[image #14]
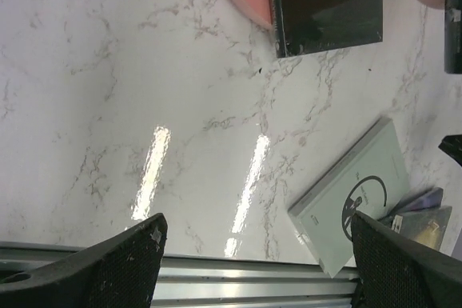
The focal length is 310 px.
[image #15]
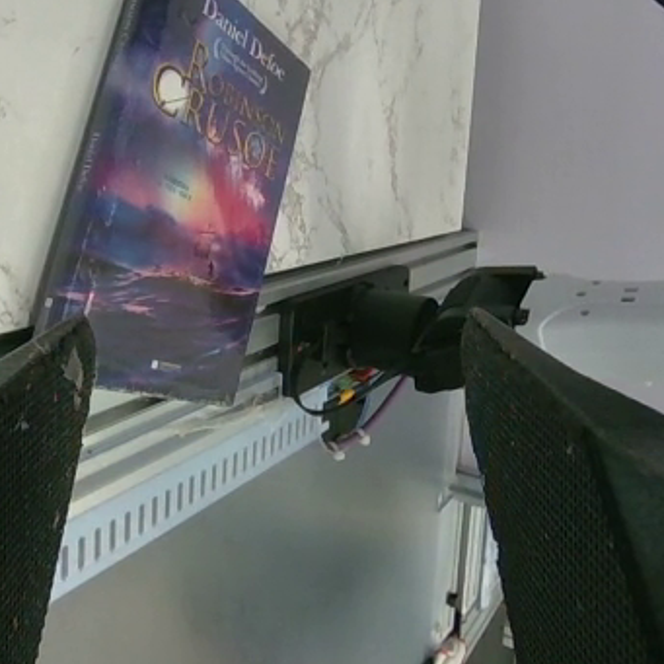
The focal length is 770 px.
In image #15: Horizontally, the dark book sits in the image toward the left.
